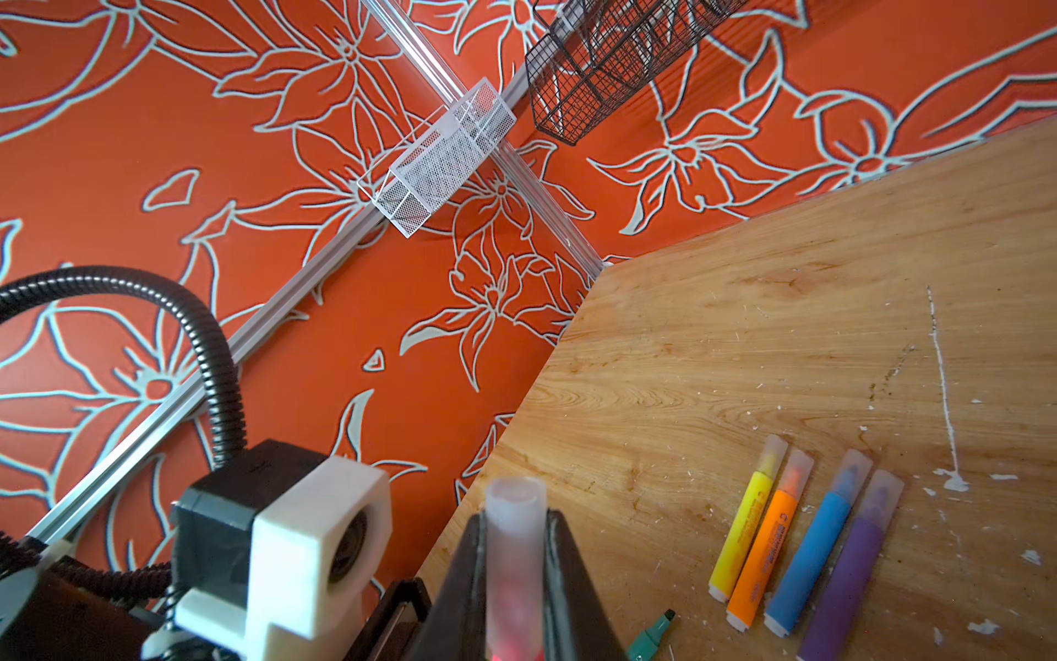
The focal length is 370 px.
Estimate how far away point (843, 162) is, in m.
0.486
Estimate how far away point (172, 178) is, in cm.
53.5
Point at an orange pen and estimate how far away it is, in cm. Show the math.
Location: (746, 597)
Opposite edges: (734, 627), (803, 452)
Size in pixels = √((803 - 734)² + (627 - 452)²) = 188 px
True size ≈ 13.4 cm
Distance = focal length · true size / size in pixels = 370 · 13.4 / 188 = 26.4 cm
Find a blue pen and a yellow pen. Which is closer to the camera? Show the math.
Blue pen: at (809, 561), depth ≈ 25.2 cm
Yellow pen: at (750, 510), depth ≈ 29.7 cm
Depths: 25.2 < 29.7
Closer: blue pen
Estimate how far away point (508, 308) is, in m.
0.790
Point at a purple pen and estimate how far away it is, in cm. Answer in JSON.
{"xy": [845, 588], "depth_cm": 23.1}
